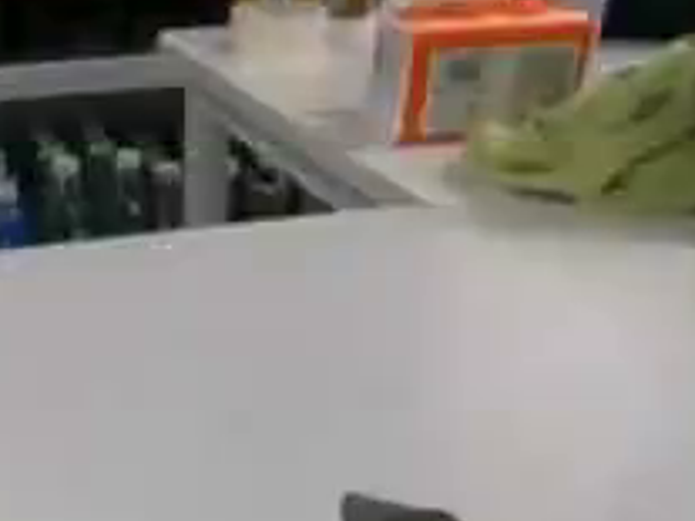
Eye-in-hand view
Input: If I'm looking through this camera, how far away is the spot at (219, 321)? No need to be exact.
Output: About 55 cm.
Input: Give the 3D distance separating the spot at (233, 472) and the spot at (501, 82). No need to be exact.
Output: About 51 cm.
Input: What distance separates the spot at (323, 317) from the camera? No need to be exact.
Output: About 57 cm.
